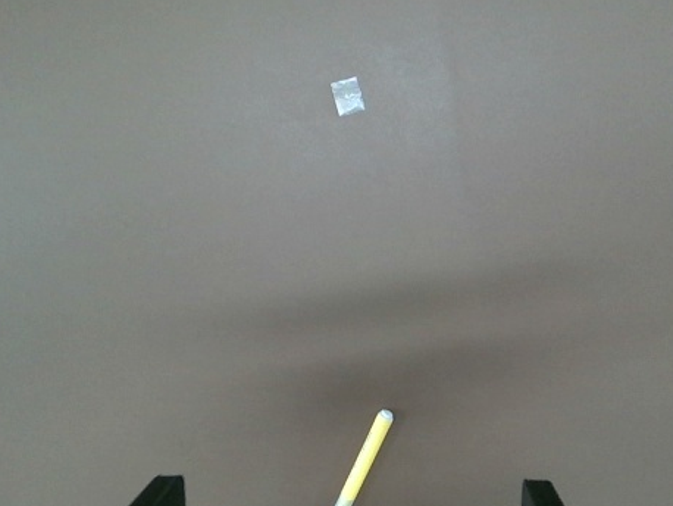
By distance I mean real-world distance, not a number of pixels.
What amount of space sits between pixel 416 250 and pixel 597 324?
186mm

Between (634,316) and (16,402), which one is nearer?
(634,316)

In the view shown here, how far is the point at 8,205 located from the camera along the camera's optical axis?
555mm

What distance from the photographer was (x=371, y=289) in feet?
1.746

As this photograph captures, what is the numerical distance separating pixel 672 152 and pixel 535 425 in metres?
0.285

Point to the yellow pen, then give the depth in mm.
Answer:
[360, 469], 548 mm

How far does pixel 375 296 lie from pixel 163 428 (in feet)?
0.814

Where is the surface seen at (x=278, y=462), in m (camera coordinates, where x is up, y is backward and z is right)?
(-0.208, -0.564, -0.057)

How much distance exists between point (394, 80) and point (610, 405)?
36.9 cm

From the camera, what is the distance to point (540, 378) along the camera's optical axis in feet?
1.730

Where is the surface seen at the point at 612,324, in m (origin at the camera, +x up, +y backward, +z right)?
(-0.067, -0.514, 0.261)

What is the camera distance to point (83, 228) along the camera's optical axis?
551 millimetres

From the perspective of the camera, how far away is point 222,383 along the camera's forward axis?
55.9 centimetres

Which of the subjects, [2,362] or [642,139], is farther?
[2,362]

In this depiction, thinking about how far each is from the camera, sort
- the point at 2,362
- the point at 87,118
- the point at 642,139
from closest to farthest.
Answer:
the point at 642,139 < the point at 87,118 < the point at 2,362

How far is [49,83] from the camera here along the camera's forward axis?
1.758 feet

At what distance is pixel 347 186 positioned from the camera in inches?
20.55

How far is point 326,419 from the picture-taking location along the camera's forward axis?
1.816 feet
